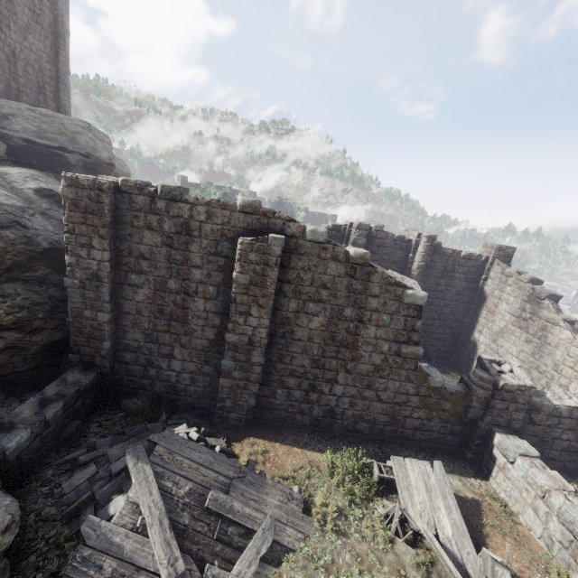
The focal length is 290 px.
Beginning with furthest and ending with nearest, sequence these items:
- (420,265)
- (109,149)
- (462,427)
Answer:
(109,149)
(420,265)
(462,427)

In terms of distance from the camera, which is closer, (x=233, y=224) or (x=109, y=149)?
(x=233, y=224)

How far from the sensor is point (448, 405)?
10422 millimetres

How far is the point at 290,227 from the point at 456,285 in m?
15.0

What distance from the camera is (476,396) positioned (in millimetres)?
10094

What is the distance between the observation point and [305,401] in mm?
10344

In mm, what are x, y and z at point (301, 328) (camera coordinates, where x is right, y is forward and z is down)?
(404, 9586, 1303)

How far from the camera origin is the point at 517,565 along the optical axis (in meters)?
7.21

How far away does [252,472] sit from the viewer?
291 inches

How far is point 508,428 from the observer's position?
1023 centimetres

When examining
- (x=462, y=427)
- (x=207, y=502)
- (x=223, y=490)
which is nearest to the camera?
(x=207, y=502)

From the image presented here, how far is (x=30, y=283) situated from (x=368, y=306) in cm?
1097

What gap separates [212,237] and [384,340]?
21.4 feet

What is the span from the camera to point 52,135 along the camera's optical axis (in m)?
17.1

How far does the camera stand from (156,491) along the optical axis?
19.8ft

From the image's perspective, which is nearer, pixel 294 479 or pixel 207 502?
pixel 207 502

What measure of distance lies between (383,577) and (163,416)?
23.7ft

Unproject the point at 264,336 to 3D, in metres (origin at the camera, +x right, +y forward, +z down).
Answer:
(-0.79, 9.22, 1.51)

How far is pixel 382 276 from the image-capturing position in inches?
360

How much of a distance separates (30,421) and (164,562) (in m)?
4.86

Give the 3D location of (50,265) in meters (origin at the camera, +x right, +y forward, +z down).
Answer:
(-7.91, 9.57, -0.79)

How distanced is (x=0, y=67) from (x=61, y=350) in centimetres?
1996

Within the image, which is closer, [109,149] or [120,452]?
[120,452]
